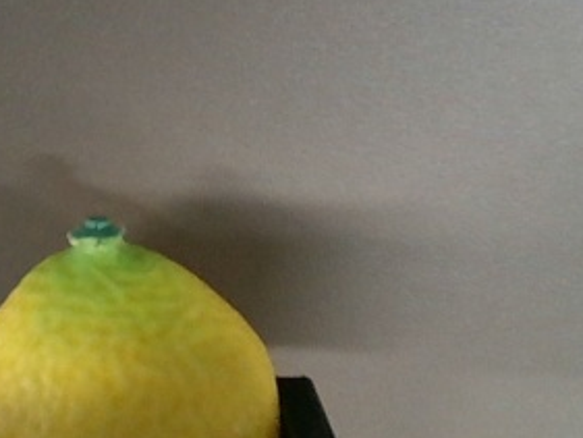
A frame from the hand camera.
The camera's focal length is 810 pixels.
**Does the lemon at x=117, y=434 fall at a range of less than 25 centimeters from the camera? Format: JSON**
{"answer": true}

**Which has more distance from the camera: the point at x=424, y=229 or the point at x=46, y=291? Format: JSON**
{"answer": "point at x=424, y=229"}

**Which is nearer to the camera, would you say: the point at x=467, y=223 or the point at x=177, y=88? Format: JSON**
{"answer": "point at x=177, y=88"}

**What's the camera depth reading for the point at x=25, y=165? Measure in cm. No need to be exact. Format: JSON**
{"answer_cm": 16}

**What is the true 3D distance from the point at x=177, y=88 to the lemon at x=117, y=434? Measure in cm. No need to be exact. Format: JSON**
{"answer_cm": 6}

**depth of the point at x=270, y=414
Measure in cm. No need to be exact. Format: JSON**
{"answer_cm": 14}

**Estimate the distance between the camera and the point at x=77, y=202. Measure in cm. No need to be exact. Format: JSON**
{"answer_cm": 16}

